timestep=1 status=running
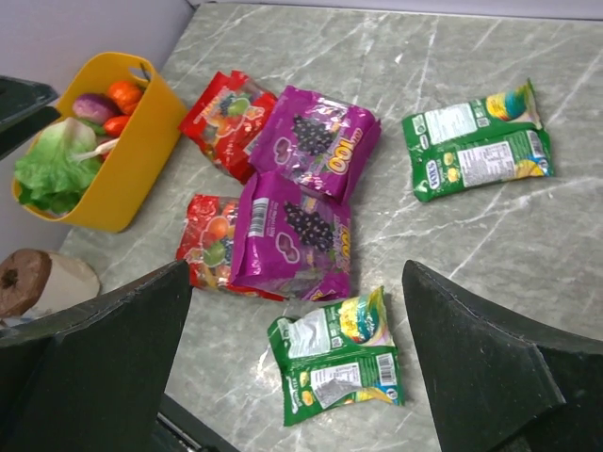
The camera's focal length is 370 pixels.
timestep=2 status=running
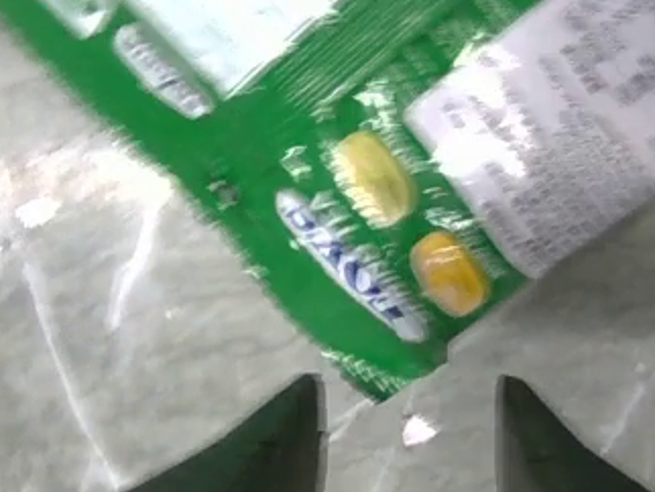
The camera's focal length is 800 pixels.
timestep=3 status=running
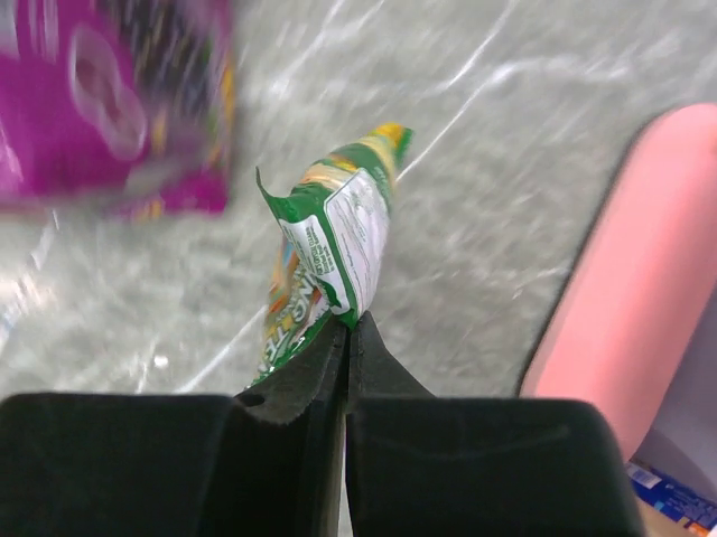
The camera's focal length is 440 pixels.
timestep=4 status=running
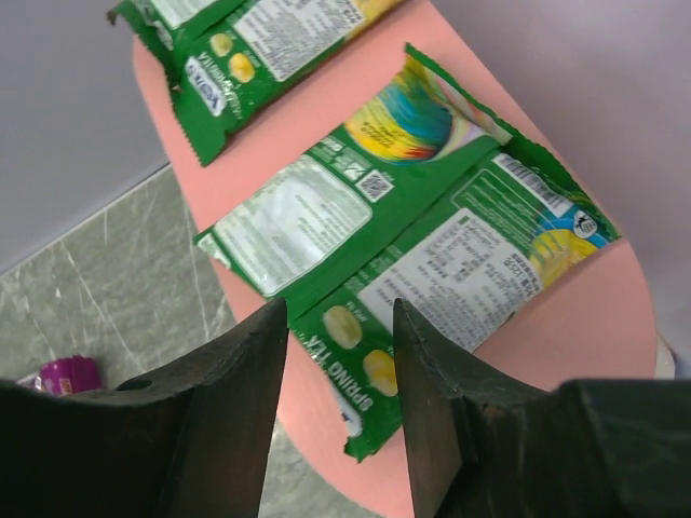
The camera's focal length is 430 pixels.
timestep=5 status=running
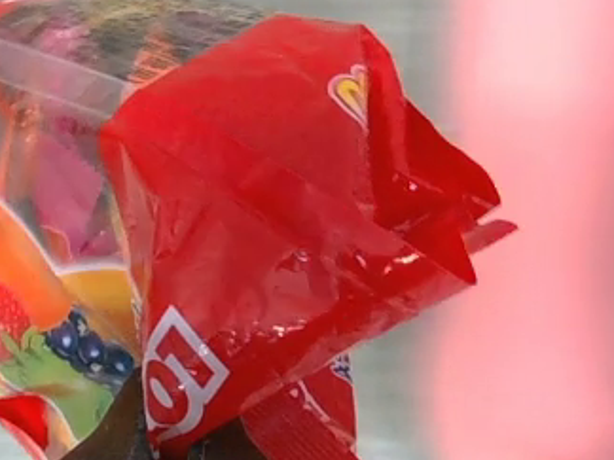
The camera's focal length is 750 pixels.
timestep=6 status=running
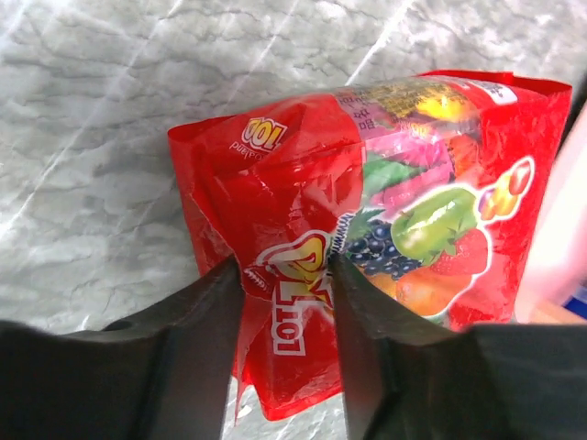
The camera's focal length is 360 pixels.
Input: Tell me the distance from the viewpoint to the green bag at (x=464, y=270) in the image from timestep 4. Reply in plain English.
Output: About 6.6 in from the camera.
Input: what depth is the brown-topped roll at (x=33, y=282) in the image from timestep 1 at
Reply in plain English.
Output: I'd estimate 22.0 in.
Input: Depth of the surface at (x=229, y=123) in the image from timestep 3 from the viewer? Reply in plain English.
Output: Approximately 9.5 in.
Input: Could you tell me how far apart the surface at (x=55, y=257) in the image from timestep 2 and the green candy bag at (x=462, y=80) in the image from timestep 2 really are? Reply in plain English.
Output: approx 4.4 in
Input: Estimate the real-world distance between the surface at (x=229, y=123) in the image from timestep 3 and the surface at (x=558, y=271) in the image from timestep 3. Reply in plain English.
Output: 12.4 in or so.
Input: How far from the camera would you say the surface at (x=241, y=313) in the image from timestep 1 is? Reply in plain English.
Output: Maybe 21.3 in.
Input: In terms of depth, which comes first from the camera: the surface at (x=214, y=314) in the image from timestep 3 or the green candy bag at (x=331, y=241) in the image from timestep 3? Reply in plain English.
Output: The green candy bag at (x=331, y=241) in the image from timestep 3 is closer to the camera.
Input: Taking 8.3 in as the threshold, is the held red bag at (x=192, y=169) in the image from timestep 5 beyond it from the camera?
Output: No
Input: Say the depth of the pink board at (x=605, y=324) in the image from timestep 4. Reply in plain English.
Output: Somewhere near 7.0 in.
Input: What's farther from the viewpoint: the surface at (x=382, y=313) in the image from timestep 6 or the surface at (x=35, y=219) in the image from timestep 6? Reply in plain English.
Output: I'd go with the surface at (x=35, y=219) in the image from timestep 6.
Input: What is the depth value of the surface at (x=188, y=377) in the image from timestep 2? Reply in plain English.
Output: It's about 8.3 in away.
